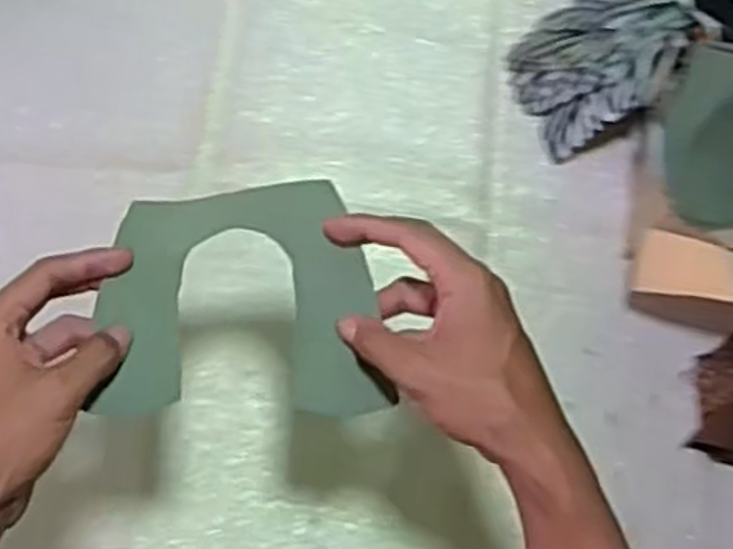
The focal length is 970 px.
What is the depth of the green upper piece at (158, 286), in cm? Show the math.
Opposite edges: (94, 304), (377, 304)
True size ≈ 15.3 cm
Size in the image = 377 - 94 = 283 px
Distance = focal length × true size / size in the image = 970 × 15.3 / 283 = 52.4 cm
